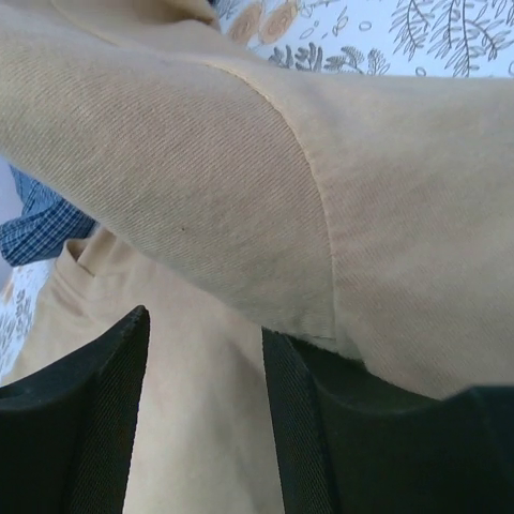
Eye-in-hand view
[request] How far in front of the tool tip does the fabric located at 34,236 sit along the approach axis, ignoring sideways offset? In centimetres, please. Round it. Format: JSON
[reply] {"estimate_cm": 15}
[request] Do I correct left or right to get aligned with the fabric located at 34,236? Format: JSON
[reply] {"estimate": "left"}
